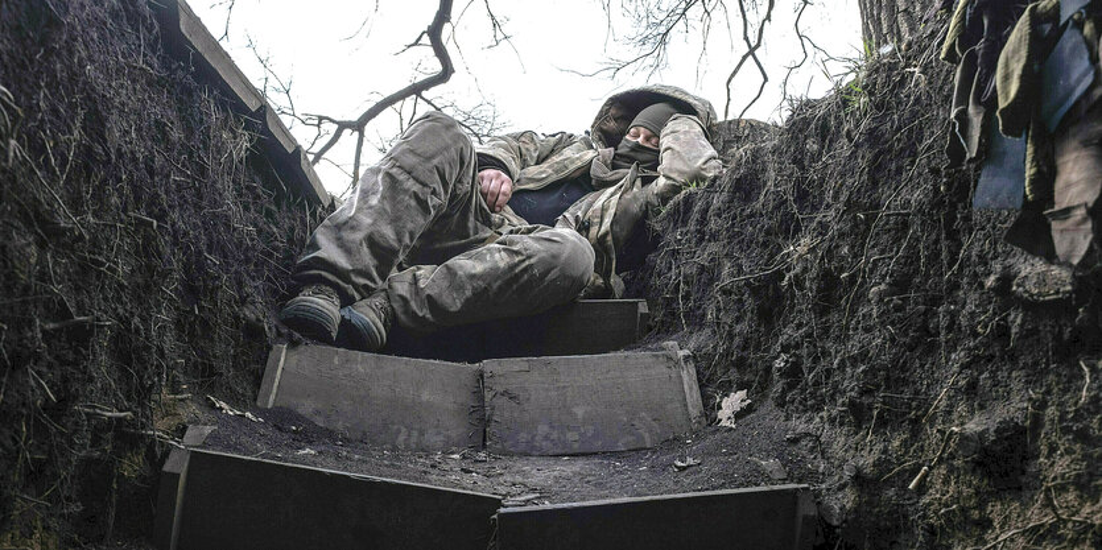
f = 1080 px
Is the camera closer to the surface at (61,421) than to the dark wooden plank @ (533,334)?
Yes.
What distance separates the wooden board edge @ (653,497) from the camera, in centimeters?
151.4 cm.
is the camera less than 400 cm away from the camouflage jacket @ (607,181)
Yes.
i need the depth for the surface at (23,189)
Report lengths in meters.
1.300 m.
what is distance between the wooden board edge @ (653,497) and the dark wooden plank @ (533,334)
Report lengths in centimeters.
88.0 cm.
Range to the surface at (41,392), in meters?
1.304 m.
